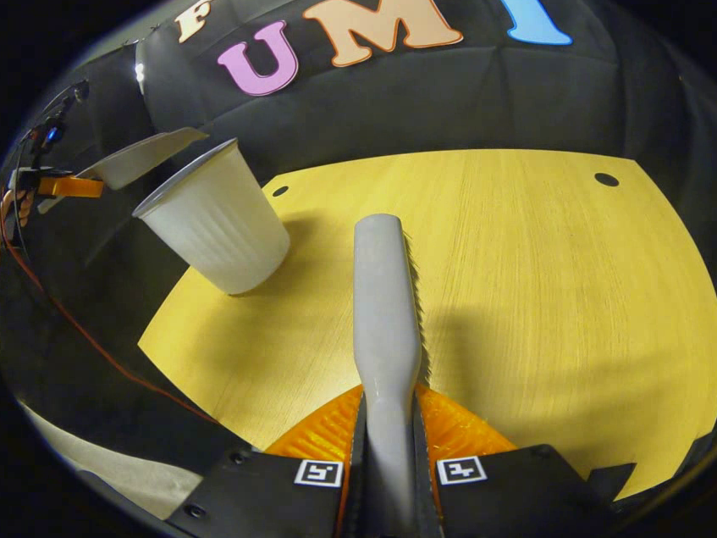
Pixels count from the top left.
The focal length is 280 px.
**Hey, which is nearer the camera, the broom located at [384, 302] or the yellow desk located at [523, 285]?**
The broom

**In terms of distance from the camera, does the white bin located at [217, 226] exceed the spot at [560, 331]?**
Yes

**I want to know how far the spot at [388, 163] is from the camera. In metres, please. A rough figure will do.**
0.67 metres

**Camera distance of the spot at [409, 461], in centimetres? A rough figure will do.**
8 centimetres

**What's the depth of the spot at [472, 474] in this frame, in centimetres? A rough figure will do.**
5 centimetres

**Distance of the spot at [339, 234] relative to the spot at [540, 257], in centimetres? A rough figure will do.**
33 centimetres

